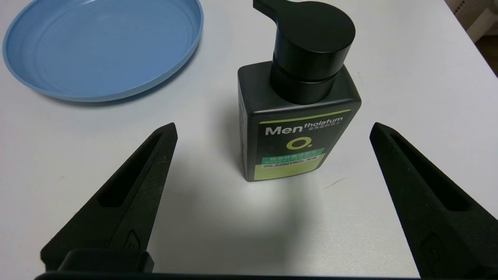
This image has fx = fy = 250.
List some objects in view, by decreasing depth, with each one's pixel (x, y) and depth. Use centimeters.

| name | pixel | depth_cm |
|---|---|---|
| blue plate | [81, 50] | 27.9 |
| black pump bottle | [295, 106] | 12.5 |

